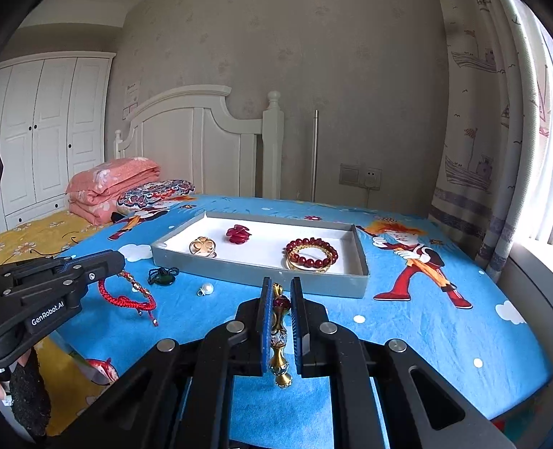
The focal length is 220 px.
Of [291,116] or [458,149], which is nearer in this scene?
[458,149]

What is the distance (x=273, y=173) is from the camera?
3.094ft

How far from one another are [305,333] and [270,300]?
2.9cm

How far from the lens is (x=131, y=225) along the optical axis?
1.448 feet

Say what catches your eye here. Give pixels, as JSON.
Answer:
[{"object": "red cord bracelet", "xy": [125, 300]}]

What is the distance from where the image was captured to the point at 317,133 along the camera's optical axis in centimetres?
80.1

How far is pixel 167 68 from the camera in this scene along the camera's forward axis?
111.0 centimetres

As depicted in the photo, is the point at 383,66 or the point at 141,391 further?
the point at 383,66

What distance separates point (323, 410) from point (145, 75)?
2.011m

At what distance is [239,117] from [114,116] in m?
1.519

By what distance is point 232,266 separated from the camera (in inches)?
9.99

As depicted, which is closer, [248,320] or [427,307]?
[248,320]

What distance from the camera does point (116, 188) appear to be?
0.965 m

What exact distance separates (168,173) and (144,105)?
0.557 metres

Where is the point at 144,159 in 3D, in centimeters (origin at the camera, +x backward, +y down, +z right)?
(-114.5, -40.0, -80.6)

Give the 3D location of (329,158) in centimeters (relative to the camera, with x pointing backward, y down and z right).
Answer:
(-88.8, -27.8, 22.0)

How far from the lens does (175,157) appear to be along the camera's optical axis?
3.890 ft

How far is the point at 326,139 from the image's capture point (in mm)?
869
